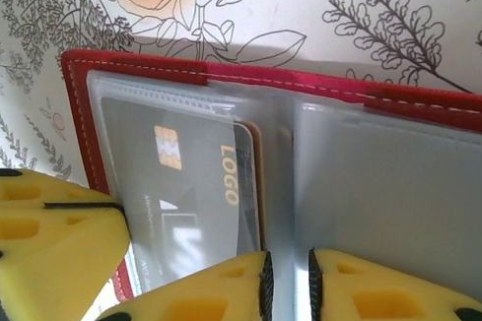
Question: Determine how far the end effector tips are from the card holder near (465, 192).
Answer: Around 4.6 cm to the card holder near (465, 192).

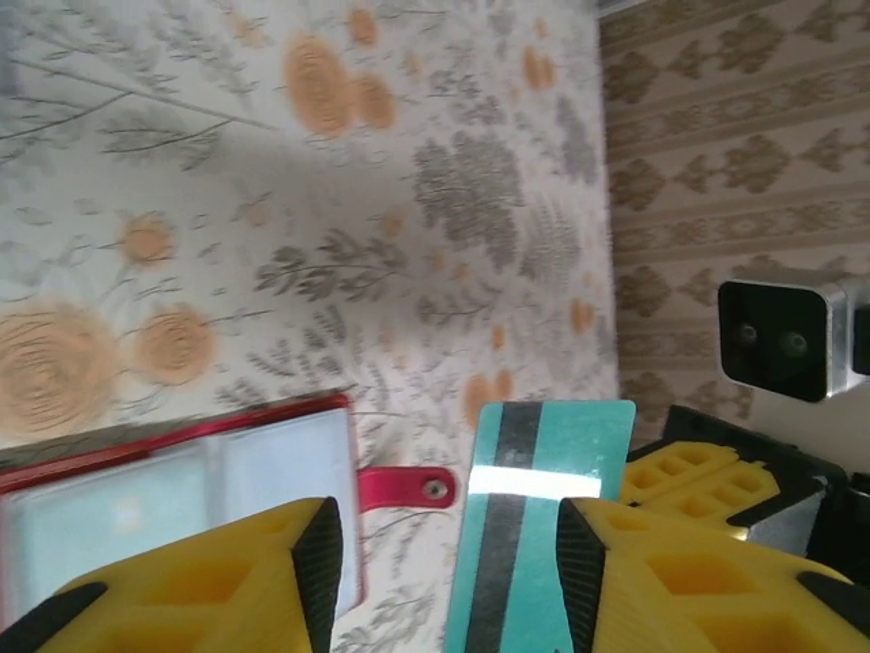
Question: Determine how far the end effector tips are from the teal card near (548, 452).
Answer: Around 5.3 cm to the teal card near (548, 452).

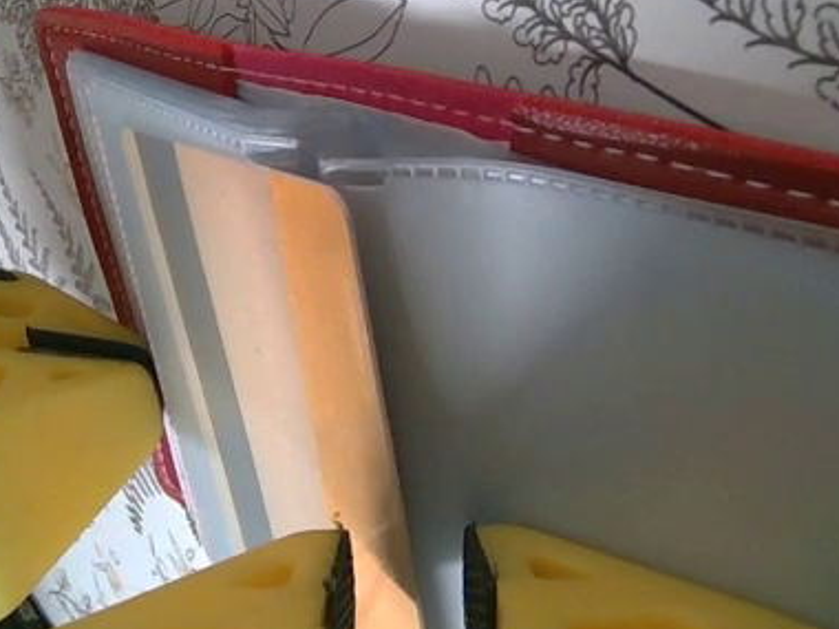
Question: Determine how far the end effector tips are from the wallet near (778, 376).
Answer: Around 4.7 cm to the wallet near (778, 376).

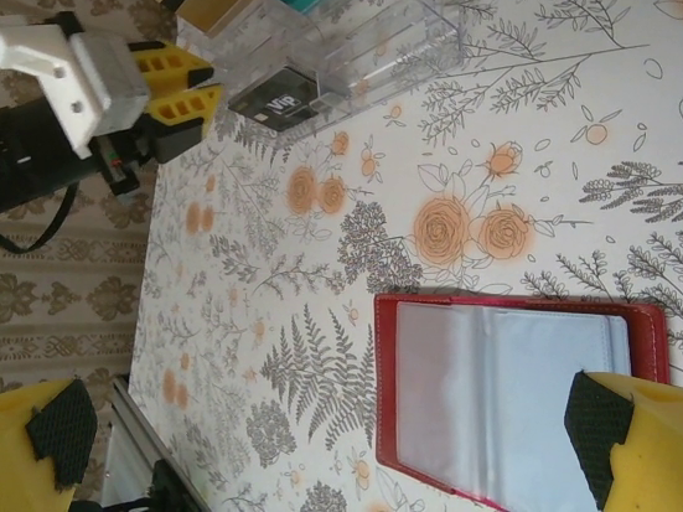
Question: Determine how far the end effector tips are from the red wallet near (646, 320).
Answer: Around 16.4 cm to the red wallet near (646, 320).

